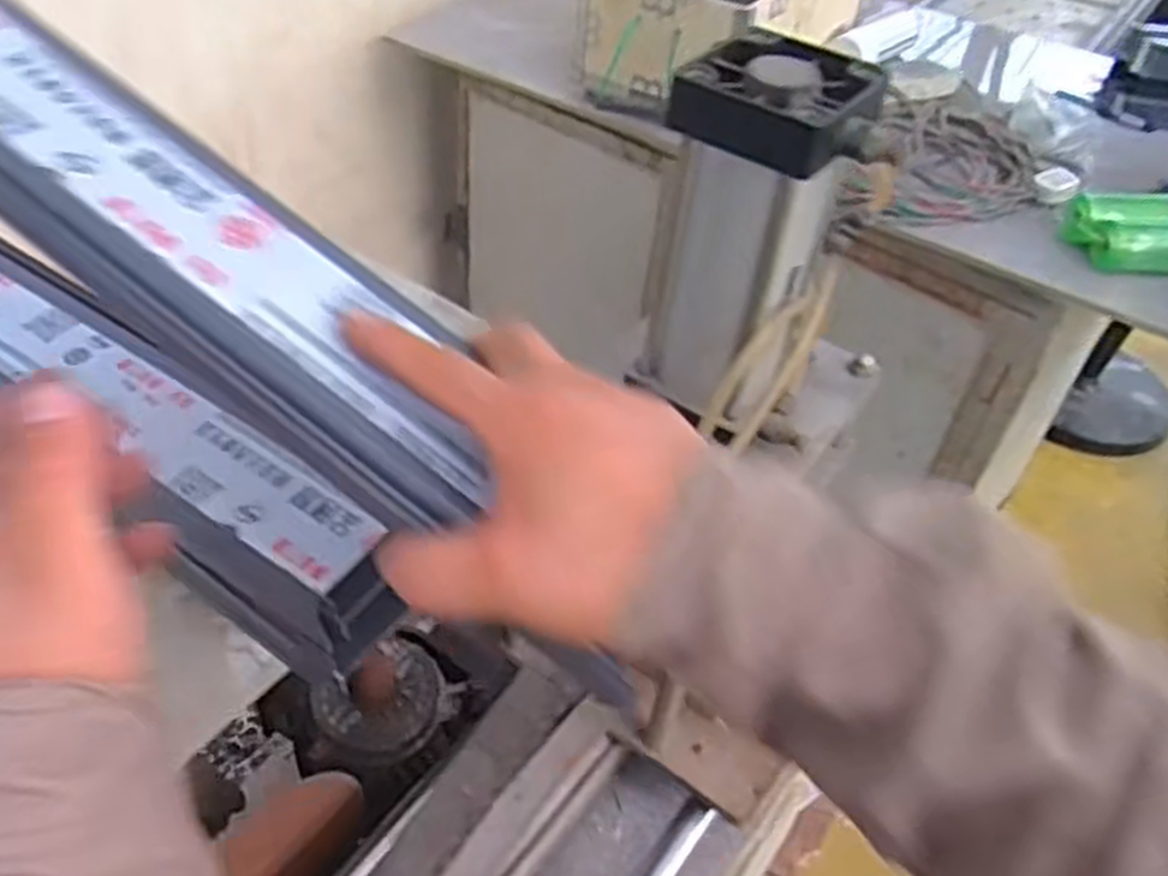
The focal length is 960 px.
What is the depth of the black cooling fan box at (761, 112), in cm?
55.7
